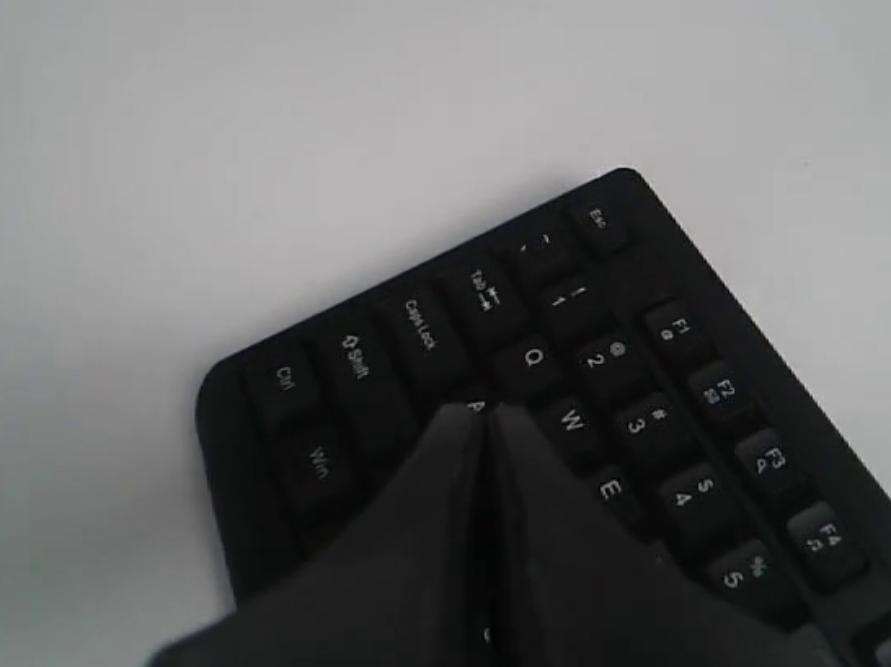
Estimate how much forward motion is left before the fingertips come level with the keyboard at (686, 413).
About 7.1 centimetres.
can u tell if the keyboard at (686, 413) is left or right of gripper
Right.
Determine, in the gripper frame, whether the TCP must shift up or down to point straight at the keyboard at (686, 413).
Down.
